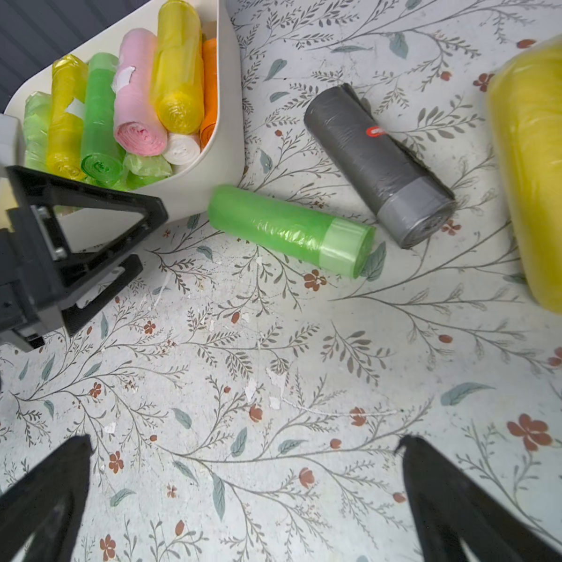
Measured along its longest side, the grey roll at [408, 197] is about 0.149m.
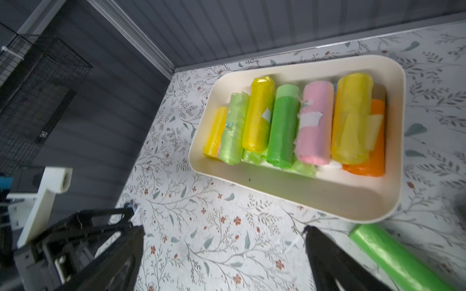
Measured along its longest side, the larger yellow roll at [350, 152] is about 0.140m.
